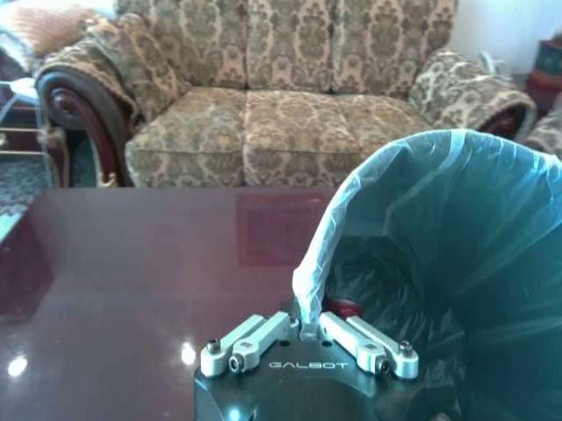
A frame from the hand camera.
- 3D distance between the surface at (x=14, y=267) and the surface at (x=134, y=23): 1.11 metres
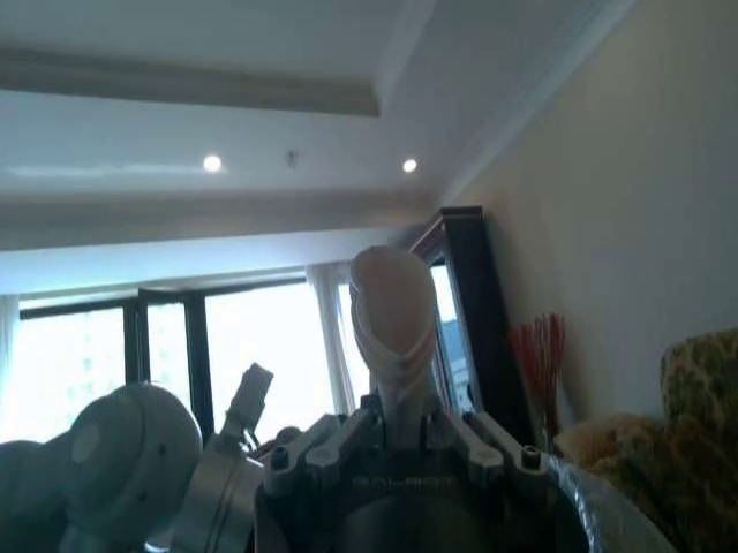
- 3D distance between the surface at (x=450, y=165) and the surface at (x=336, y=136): 1.27 metres
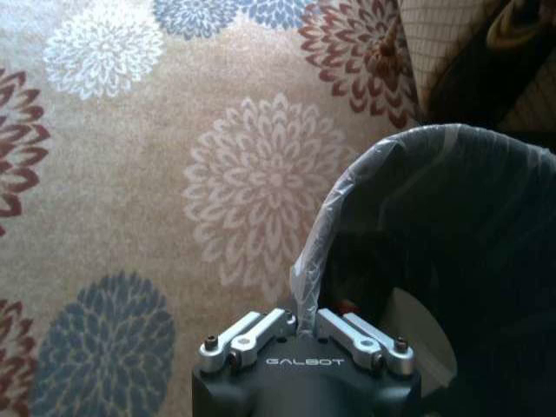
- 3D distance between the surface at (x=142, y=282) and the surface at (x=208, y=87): 0.44 metres
